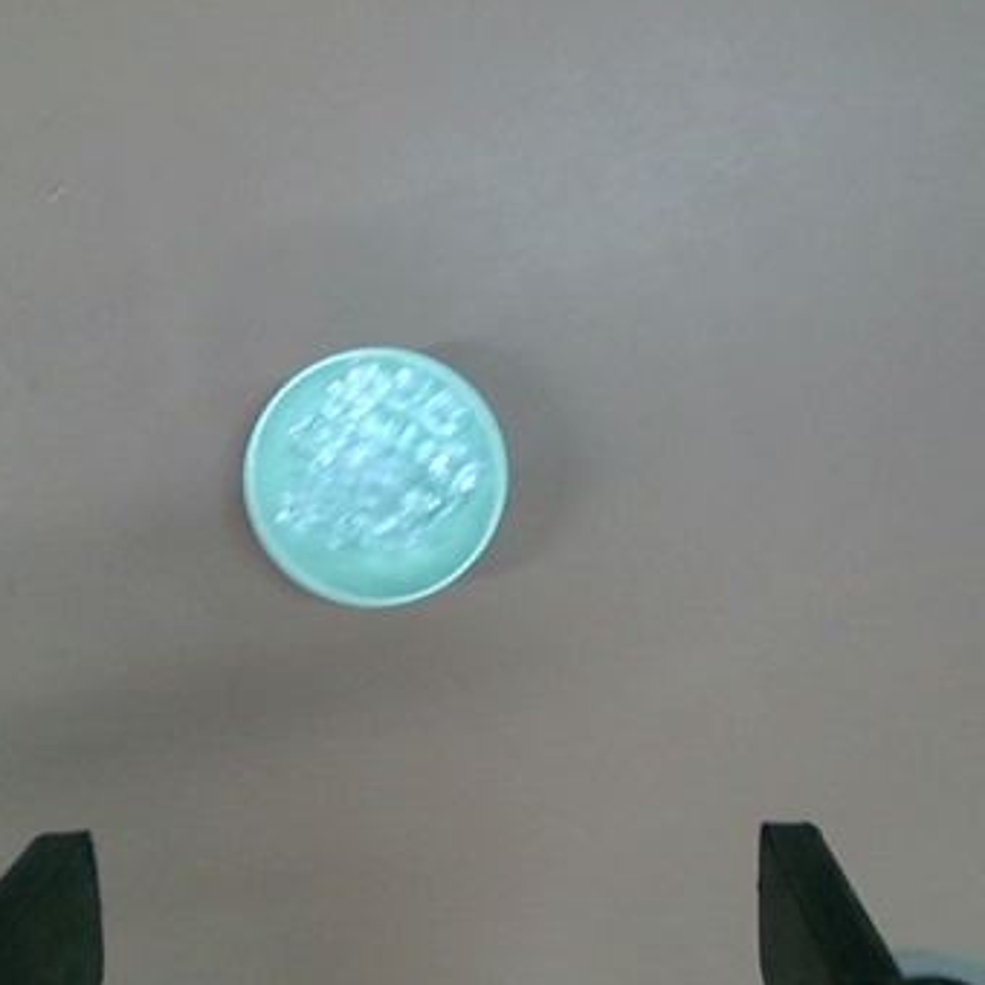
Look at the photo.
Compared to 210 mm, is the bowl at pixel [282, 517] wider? no
